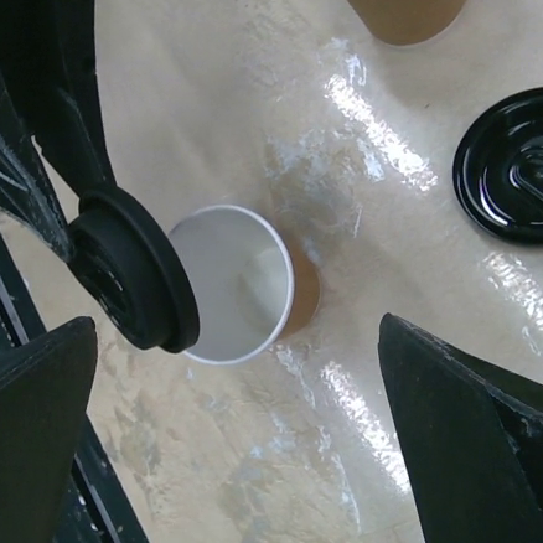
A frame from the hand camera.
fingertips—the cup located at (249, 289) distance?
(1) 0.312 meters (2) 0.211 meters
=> (2)
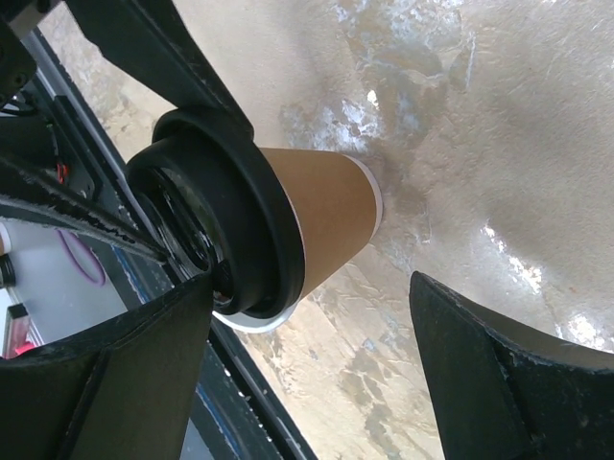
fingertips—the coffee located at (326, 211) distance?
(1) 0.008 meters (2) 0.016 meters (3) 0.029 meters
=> (3)
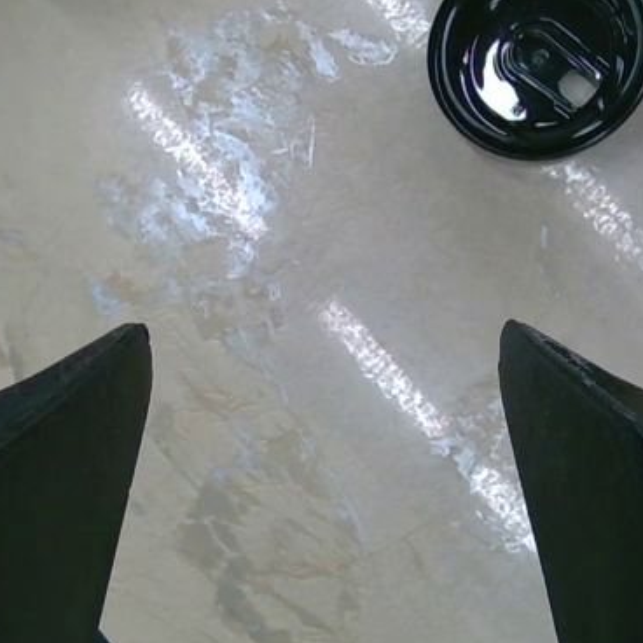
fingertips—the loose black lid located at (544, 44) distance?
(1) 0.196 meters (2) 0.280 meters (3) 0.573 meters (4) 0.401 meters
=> (1)
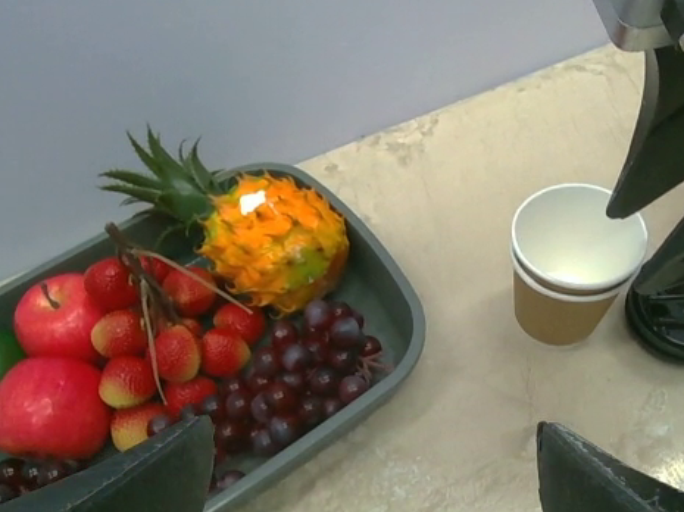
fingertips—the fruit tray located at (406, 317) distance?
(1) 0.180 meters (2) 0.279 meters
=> (2)
